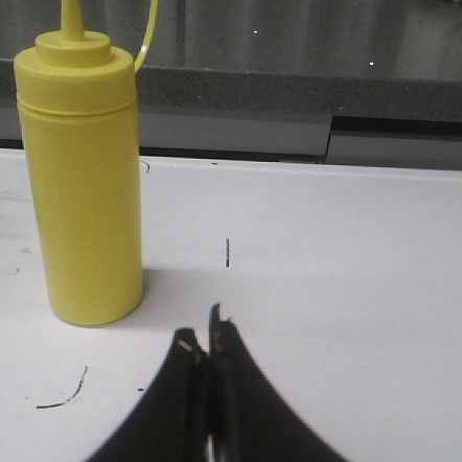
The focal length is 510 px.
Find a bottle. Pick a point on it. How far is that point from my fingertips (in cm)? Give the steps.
Where the fingertips would meet: pixel (210, 366), depth ≈ 11.7 cm
Bottle: pixel (76, 79), depth ≈ 24.9 cm
Ahead = object depth - fingertip depth = 24.9 - 11.7 = 13.2 cm
Right of the fingertips ≈ -6.1 cm
Down from the fingertips ≈ -10.2 cm
Straight-line distance = √(ahead² + right² + down²) = √(13.2² + (-6.1)² + (-10.2)²) = 17.8 cm
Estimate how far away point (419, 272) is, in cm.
38.9
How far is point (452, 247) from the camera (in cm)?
41.9
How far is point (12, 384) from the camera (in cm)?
29.0
